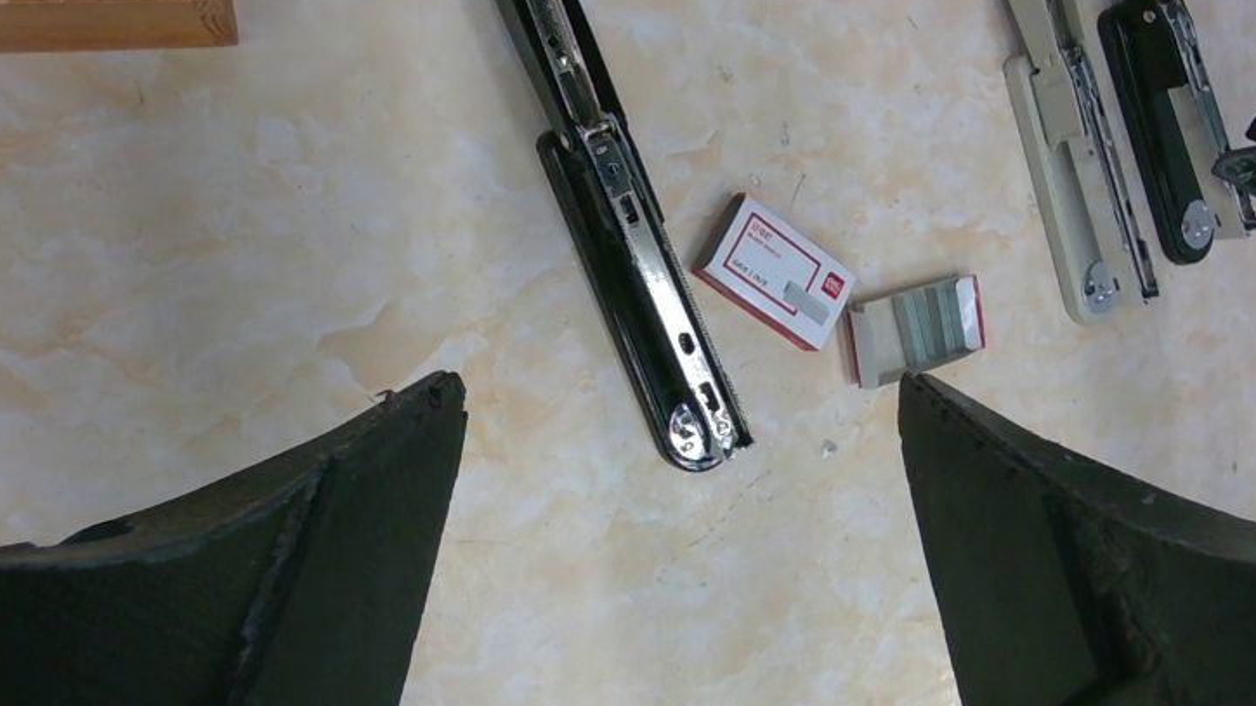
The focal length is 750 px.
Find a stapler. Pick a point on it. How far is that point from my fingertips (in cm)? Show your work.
Where the fingertips would meet: at (680, 394), depth ≈ 14.9 cm
Stapler: at (588, 150), depth ≈ 26.9 cm
Ahead = object depth - fingertip depth = 26.9 - 14.9 = 12.0 cm
Right of the fingertips ≈ -3.3 cm
Down from the fingertips ≈ -7.2 cm
Distance = √(ahead² + right² + down²) = √(12.0² + (-3.3)² + (-7.2)²) = 14.4 cm
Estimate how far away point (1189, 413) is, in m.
0.456
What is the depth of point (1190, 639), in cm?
6.5
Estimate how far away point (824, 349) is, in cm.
34.7
